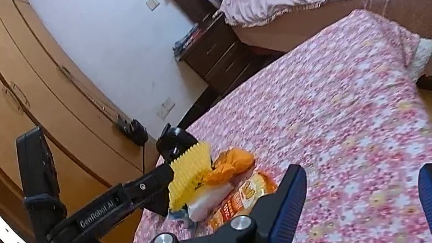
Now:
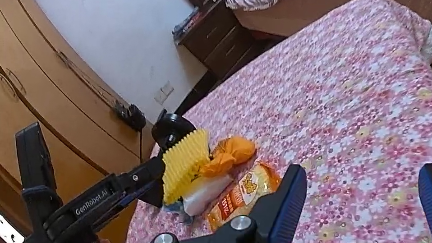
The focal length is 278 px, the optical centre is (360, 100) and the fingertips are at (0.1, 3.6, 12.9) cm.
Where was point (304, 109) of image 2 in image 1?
[298, 122]
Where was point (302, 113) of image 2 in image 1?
[296, 126]
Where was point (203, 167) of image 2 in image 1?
[206, 176]
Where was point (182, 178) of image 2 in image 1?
[186, 186]
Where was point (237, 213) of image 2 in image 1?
[238, 214]
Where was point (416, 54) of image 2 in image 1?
[399, 69]
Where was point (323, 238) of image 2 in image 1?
[313, 237]
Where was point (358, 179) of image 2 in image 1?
[344, 183]
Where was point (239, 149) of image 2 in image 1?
[239, 160]
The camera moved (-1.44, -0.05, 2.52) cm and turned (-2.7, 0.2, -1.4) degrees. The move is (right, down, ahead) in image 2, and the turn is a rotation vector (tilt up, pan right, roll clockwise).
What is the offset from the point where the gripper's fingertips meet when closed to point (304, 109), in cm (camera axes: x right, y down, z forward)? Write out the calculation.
Same point in image 1: (298, 122)
Lens distortion: small
Corrected for the turn = (298, 122) rotated by (2.7, -0.2, 1.4) degrees = (297, 107)
Disparity in x = 297 − 304 = -7 px, too small to triangulate
Estimated depth ≈ 29.5 cm
Right of the camera ≈ -6.1 cm
Down from the camera ≈ 1.0 cm
Offset = (right, down, depth) − fingertips = (-6.1, 1.0, 29.5) − (0.1, 3.6, 12.9) = (-6.2, -2.6, 16.6) cm
Would closing now pinch that exact spot? no
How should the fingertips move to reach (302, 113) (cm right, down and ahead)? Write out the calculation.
Same point in image 1: (296, 126)
Lens distortion: small
Corrected for the turn = (296, 126) rotated by (2.7, -0.2, 1.4) degrees = (295, 111)
Disparity in x = 295 − 302 = -7 px, too small to triangulate
Estimated depth ≈ 29.2 cm
Right of the camera = (x − centre x) × depth / focal length = (302 − 360) × 29.2 / 278 = -6.1 cm
Down from the camera = (y − centre y) × depth / focal length = (113 − 100) × 29.2 / 278 = 1.4 cm
Offset = (right, down, depth) − fingertips = (-6.1, 1.4, 29.2) − (0.1, 3.6, 12.9) = (-6.2, -2.2, 16.3) cm
Would closing now pinch that exact spot? no
